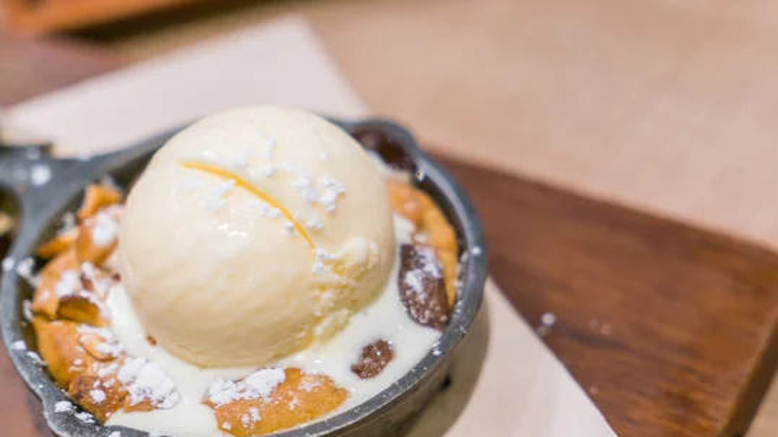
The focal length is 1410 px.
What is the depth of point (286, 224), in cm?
34.1
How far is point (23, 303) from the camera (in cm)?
36.8
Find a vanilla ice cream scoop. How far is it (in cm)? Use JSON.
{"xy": [256, 237], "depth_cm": 33.8}
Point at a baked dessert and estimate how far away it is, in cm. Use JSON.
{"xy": [243, 280], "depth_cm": 33.8}
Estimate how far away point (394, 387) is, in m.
0.333
